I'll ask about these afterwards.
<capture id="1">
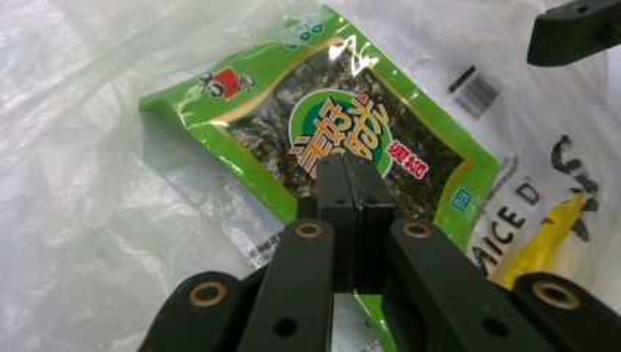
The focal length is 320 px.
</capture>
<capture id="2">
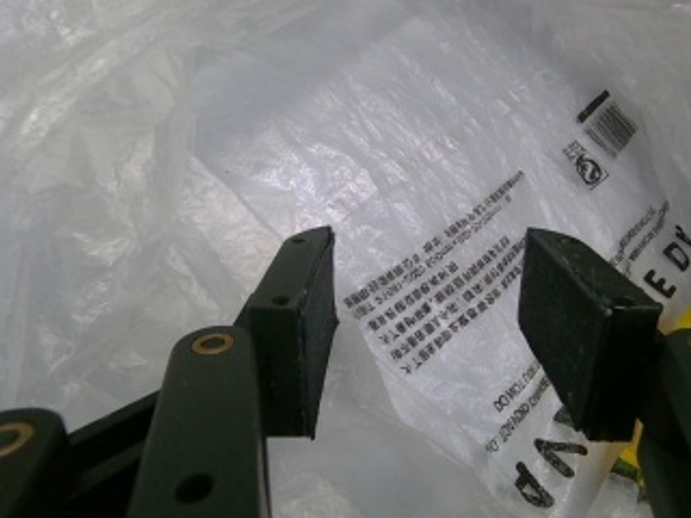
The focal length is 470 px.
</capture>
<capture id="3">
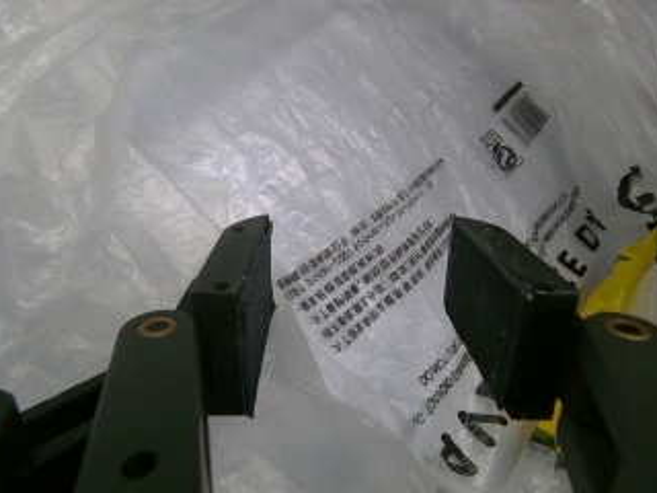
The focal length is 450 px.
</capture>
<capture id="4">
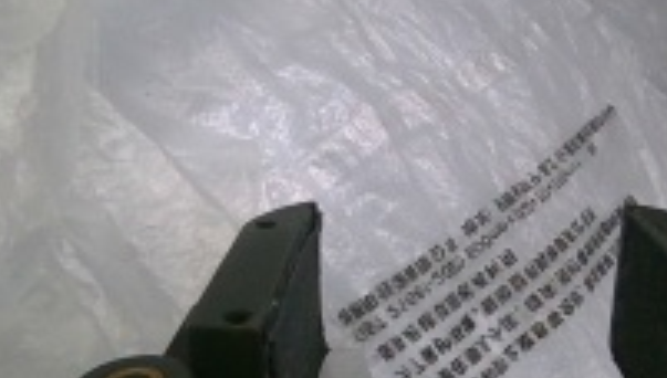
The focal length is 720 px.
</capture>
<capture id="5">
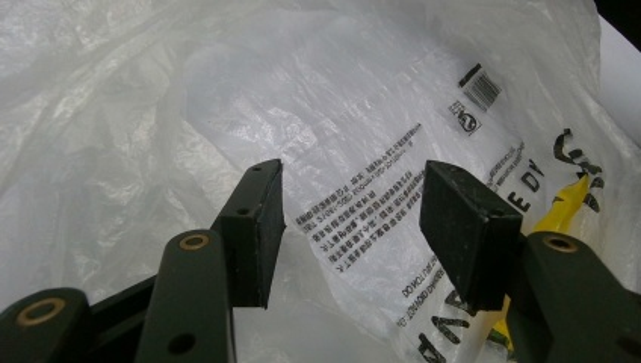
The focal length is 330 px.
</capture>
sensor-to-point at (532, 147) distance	0.210m.
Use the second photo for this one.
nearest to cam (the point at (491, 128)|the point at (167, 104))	The point at (167, 104).
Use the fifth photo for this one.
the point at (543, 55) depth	0.203m.
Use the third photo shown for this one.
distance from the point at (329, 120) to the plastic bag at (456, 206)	0.063m.
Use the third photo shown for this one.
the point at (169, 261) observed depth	0.126m.
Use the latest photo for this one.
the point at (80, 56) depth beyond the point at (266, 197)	0.048m.
